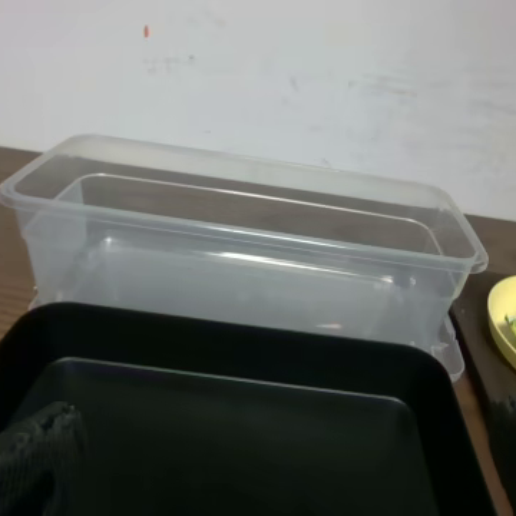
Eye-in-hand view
how far in front of the tool tip is the black tray at pixel <252, 420>, along the approach
[millimetres] 148
what sideways move puts the gripper in line with the black tray at pixel <252, 420>? [millimetres] Use signs: + is right. -19
